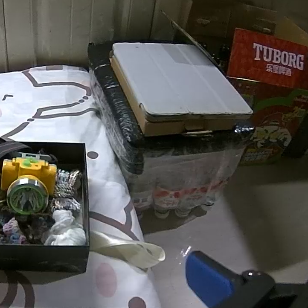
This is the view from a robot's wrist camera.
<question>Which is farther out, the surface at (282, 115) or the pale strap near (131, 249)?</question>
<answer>The surface at (282, 115)</answer>
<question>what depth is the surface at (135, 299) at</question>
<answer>376 millimeters</answer>
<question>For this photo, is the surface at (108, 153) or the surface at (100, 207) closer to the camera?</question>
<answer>The surface at (100, 207)</answer>
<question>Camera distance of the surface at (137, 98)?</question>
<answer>484 millimeters</answer>
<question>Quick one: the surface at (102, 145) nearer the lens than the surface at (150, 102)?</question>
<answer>No</answer>
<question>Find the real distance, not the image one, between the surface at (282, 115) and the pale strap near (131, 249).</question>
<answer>540 millimeters</answer>
